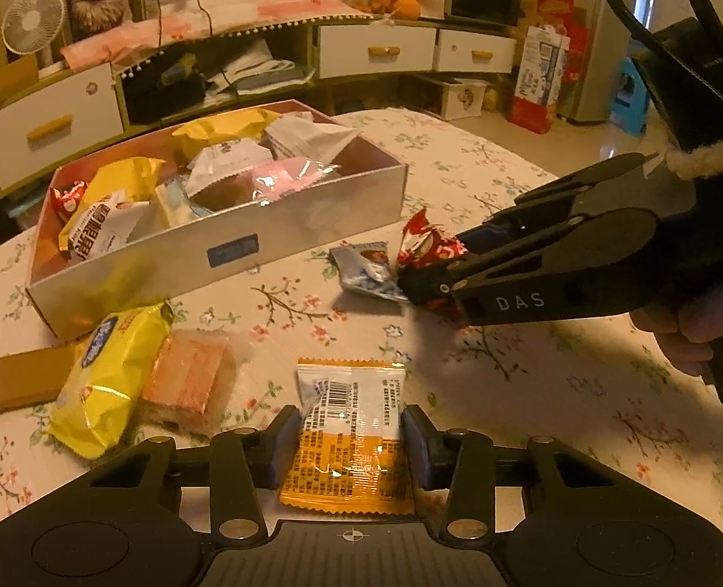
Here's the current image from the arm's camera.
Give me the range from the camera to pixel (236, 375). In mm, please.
About 181 millimetres from the camera.

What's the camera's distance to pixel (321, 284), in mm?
Pixel (321, 284) sits about 231 millimetres away.

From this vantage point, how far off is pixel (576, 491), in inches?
Estimated at 2.5 inches.

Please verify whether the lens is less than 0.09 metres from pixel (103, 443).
No

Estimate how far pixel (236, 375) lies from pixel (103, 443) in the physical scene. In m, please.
Best guess: 0.074 metres.

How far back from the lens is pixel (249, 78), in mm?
Maybe 907 millimetres.

